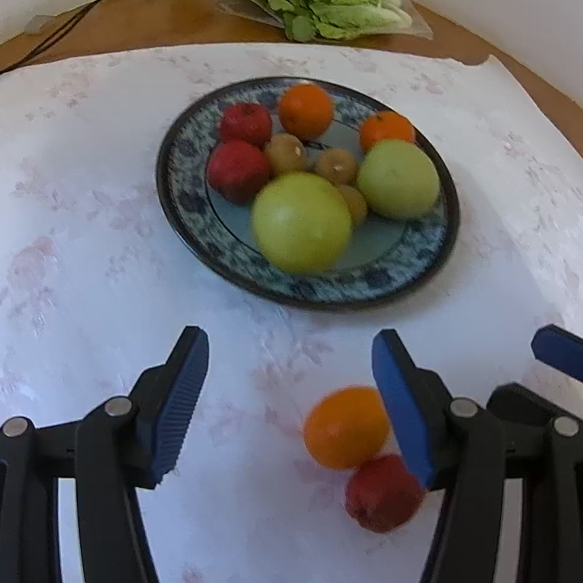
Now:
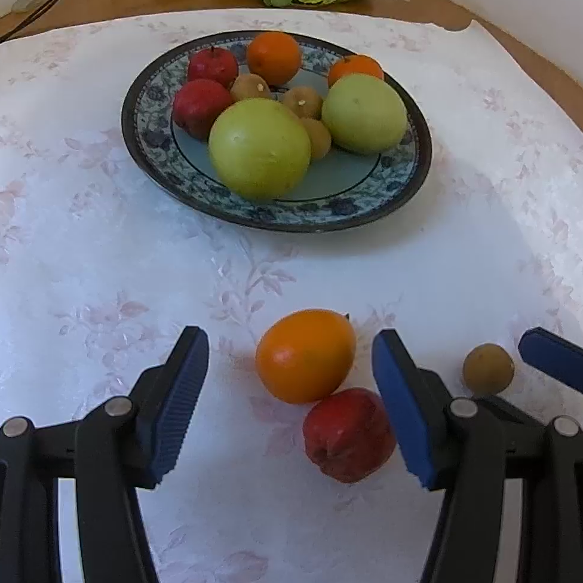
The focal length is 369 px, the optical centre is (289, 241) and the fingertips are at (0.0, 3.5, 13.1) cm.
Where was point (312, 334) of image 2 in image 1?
[356, 412]
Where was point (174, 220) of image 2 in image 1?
[214, 289]
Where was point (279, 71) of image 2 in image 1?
[312, 127]
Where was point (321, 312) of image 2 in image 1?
[363, 389]
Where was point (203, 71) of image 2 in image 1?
[237, 129]
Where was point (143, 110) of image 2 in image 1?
[176, 169]
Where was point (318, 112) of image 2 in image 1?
[354, 178]
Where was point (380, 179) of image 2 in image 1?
[411, 245]
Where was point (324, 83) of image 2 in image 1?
[356, 140]
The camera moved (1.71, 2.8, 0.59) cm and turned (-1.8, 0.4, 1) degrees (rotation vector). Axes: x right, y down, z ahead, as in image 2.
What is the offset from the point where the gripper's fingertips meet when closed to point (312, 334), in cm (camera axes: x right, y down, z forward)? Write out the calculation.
Same point in image 1: (356, 412)
Lens distortion: too large to triangulate
Depth ≈ 12.0 cm
Right of the camera = (x − centre x) × depth ÷ focal length = (312 − 289) × 12.0 ÷ 369 = 0.7 cm
Down from the camera = (y − centre y) × depth ÷ focal length = (334 − 241) × 12.0 ÷ 369 = 3.0 cm
From the fingertips = (right, down, depth) − fingertips = (0.7, 3.0, 12.0) − (0.0, 3.5, 13.1) = (0.7, -0.5, -1.1) cm
Between the fingers? yes
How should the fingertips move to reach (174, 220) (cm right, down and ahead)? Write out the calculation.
Same point in image 1: (214, 289)
Lens distortion: small
With the camera's turn undone = (214, 289) rotated by (1.8, -0.4, -1) degrees = (212, 279)
Parallax in y = 279 − 220 = 59 px
Pixels from centre = 279 − 241 = 38 px
Depth = (focal length × move down − pixels from centre × move ahead) ÷ parallax = (369 × 2.8 − 38 × 0.59) ÷ 59 = (1033.2 − 22.42) ÷ 59 = 1010.78 ÷ 59 = 17.1 cm
Right of the camera ≈ -5.5 cm
Down from the camera ≈ -1.0 cm
From the fingertips = (right, down, depth) − fingertips = (-5.5, -1.0, 17.1) − (0.0, 3.5, 13.1) = (-5.5, -4.5, 4.0) cm
Between the fingers? no
